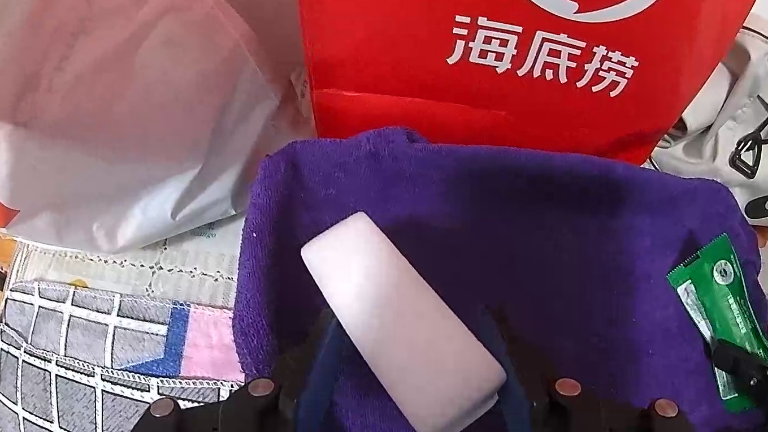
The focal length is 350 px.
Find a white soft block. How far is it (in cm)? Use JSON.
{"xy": [438, 374], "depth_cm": 9.3}
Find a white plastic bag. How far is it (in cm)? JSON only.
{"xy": [128, 108], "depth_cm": 8.8}
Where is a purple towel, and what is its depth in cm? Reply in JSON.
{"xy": [567, 241], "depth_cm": 19.1}
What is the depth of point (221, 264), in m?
0.163
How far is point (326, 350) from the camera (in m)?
0.091
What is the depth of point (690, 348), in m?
0.167
